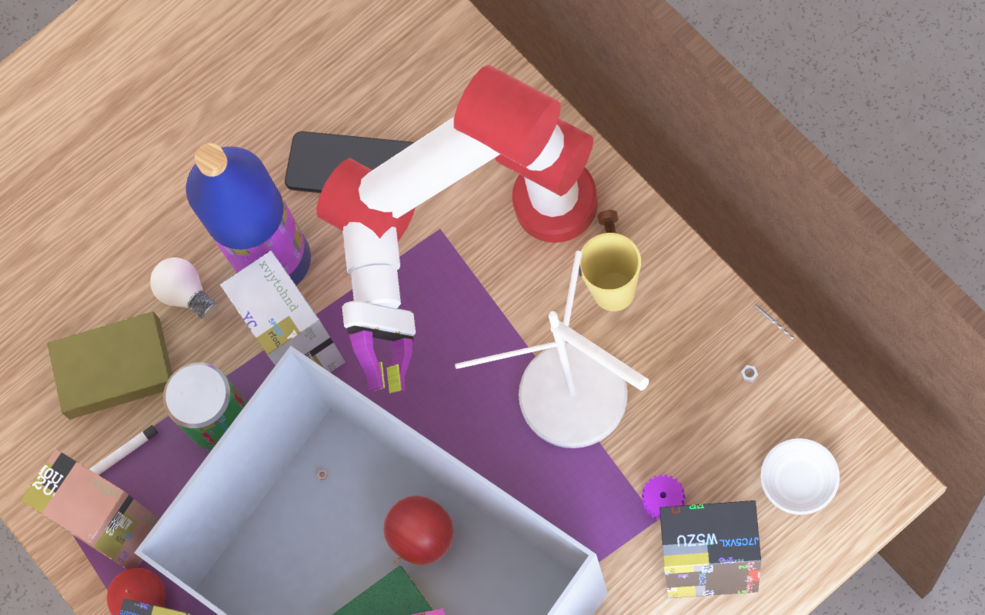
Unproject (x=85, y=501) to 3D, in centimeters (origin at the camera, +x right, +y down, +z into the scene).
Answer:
(-42.1, 20.1, 209.8)

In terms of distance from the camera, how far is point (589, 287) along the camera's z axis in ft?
7.070

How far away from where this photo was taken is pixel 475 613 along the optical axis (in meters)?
2.185

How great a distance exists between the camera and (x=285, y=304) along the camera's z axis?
84.69 inches

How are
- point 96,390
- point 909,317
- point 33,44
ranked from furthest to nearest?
point 33,44, point 96,390, point 909,317

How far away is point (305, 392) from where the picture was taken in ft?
7.128

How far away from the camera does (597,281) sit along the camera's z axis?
2.244 meters

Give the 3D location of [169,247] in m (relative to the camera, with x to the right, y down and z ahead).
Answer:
(-0.376, -0.069, 2.359)

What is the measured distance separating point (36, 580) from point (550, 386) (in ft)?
4.299

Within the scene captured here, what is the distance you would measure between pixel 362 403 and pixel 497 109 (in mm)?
338

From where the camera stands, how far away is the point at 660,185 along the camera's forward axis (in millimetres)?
2613

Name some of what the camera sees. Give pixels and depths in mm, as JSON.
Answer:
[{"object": "gear", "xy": [660, 490], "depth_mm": 2184}, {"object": "marker", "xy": [124, 450], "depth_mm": 2275}]

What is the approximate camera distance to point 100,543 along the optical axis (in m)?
2.110

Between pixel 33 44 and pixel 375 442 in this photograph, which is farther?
pixel 33 44

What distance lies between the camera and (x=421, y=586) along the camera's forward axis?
220.0 cm

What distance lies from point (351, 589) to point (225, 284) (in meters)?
0.360

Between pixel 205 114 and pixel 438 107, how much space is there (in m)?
0.278

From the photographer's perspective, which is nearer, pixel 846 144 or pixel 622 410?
pixel 622 410
